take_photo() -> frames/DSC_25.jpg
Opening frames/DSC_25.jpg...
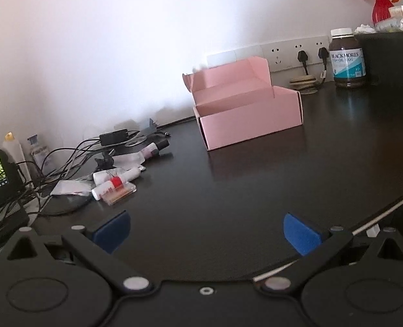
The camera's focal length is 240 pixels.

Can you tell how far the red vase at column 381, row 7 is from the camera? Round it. Approximately 51 cm.
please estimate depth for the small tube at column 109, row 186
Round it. Approximately 34 cm.
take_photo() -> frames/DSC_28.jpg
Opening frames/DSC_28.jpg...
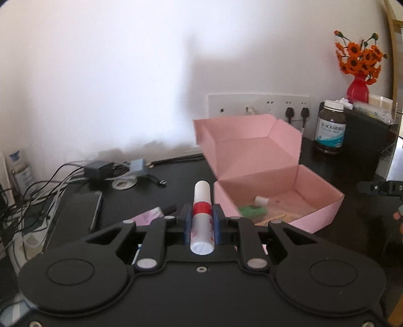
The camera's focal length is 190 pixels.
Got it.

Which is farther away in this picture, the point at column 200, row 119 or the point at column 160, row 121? The point at column 160, row 121.
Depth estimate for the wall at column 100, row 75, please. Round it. Approximately 38 cm.
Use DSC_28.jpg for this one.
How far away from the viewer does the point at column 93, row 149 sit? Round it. Approximately 45 cm.
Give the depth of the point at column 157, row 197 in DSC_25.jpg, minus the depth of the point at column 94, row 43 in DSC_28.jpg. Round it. -5 cm.
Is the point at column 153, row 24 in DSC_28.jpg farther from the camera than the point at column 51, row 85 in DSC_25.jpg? No.
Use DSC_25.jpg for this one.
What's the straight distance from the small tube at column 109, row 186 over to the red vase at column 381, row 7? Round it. Approximately 94 cm.
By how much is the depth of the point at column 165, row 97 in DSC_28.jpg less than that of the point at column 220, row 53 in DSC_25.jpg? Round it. 18 cm.
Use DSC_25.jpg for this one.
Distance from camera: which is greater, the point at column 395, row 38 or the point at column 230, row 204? The point at column 395, row 38.
